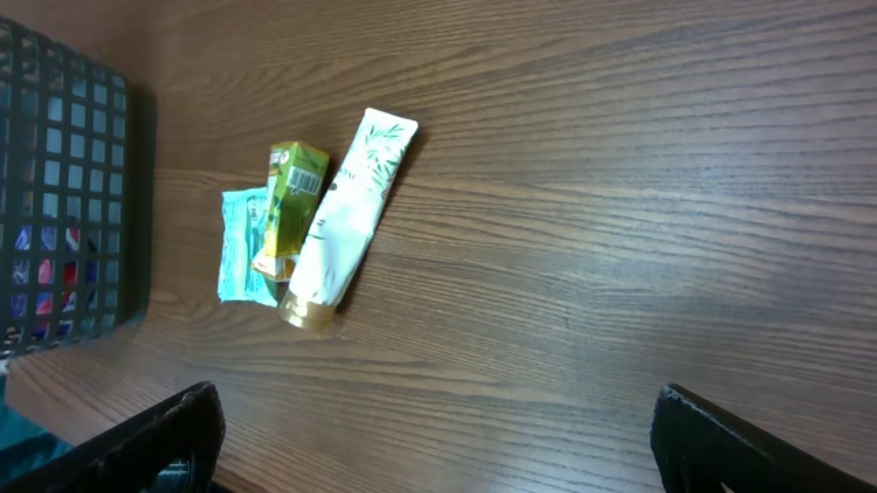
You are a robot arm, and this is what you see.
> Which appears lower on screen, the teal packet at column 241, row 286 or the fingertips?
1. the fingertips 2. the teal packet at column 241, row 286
1.
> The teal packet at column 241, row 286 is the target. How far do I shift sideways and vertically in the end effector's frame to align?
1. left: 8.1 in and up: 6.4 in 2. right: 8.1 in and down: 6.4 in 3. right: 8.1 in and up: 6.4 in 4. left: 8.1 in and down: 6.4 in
4.
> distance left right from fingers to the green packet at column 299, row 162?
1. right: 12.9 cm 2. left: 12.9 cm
2.
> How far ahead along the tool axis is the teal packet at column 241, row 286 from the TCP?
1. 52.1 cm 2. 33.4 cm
2.
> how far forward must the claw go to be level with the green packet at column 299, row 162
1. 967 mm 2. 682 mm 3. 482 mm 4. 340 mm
4.
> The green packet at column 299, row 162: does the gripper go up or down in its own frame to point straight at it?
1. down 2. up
1.
